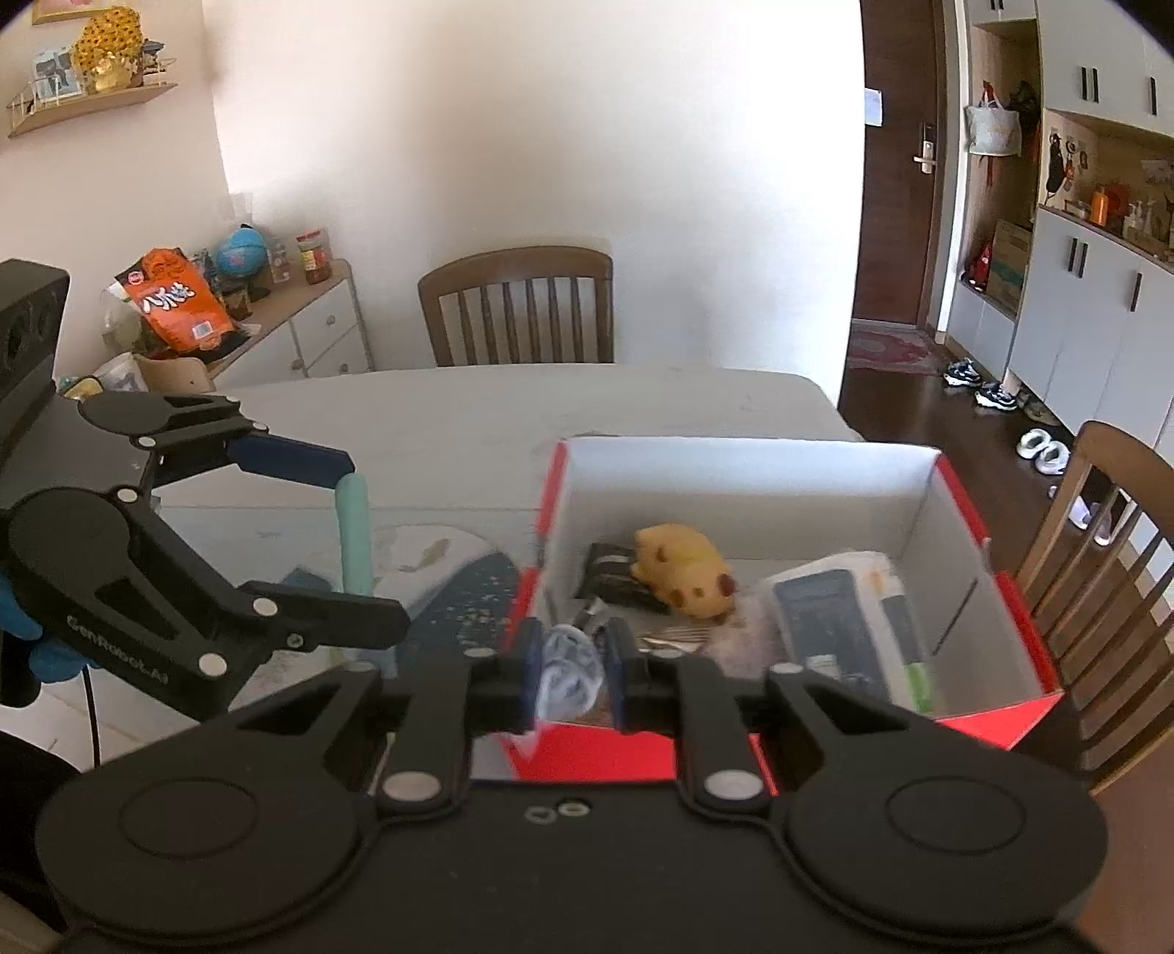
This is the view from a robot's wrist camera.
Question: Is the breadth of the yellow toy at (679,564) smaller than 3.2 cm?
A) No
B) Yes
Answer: A) No

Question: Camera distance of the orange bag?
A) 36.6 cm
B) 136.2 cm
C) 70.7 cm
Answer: C) 70.7 cm

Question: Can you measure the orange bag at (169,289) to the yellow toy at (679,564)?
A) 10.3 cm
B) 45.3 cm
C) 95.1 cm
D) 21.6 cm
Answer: C) 95.1 cm

